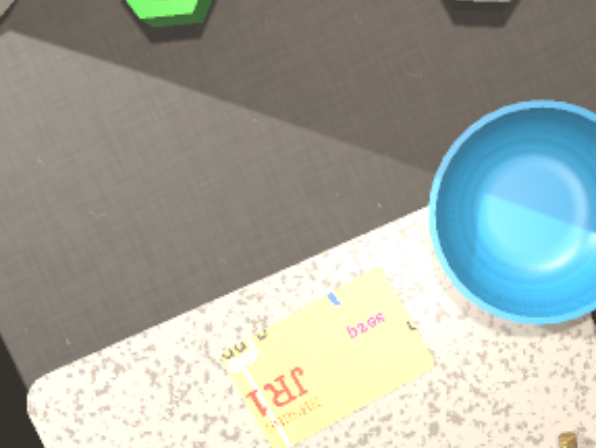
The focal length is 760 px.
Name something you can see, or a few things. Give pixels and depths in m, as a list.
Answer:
- bowl (540, 212): 0.335 m
- card (327, 359): 0.353 m

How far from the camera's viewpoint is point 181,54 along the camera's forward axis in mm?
352

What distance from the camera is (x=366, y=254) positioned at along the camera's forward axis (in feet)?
1.144

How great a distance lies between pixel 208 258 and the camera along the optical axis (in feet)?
1.173

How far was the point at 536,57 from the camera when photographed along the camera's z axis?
1.103ft

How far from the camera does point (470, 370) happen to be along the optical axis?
1.140 feet

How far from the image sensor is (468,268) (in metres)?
0.331

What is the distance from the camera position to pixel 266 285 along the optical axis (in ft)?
1.162

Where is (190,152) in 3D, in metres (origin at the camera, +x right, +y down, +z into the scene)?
(-0.048, -0.032, 0.355)

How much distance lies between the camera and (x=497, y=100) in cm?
33.9

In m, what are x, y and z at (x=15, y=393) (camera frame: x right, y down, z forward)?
(-0.323, 0.196, 0.923)
